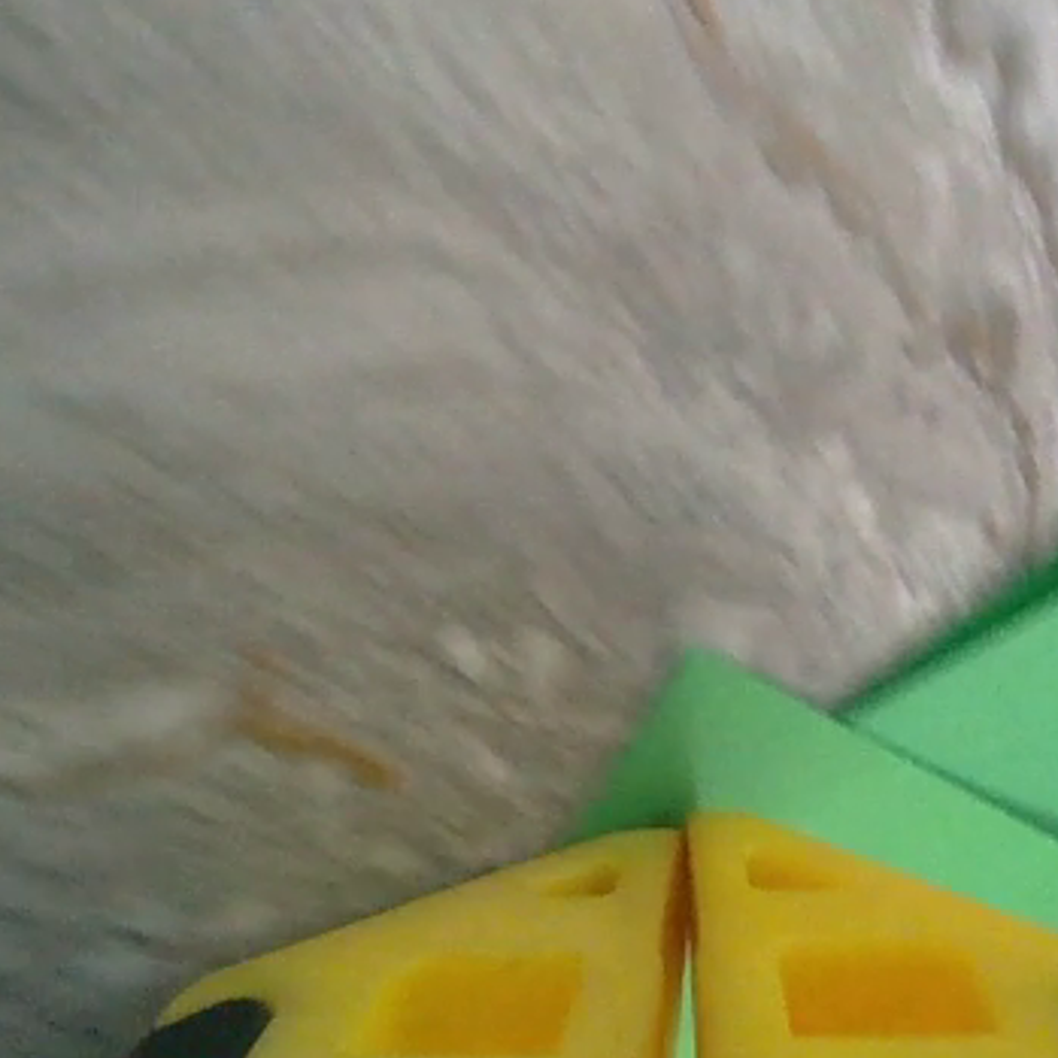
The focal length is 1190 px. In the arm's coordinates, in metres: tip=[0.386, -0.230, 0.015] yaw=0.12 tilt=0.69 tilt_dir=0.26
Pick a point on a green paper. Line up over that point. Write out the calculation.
Green paper: at (1017, 704)
Spot straight below the gripper: (665, 877)
Offset right in the image ≈ 0.044 m
Offset up in the image ≈ -0.001 m
Image right, in the arm's axes = (cos(yaw), sin(yaw)) = (cos(0.12), sin(0.12)) = (0.993, 0.120)
Image up, in the arm's axes = (-sin(yaw), cos(yaw)) = (-0.120, 0.993)
Move = offset right × image right + offset up × image up = 0.044 × (0.993, 0.120) + (-0.001) × (-0.120, 0.993) = (0.044, 0.004) m
Goal = tip + move = (0.386, -0.230) + (0.044, 0.004) = (0.430, -0.226) m
Length of the move = √(0.044² + 0.004²) = 0.044 m
Lined up before moving (within 0.02 m)? 0.044 ≥ 0.02, so no
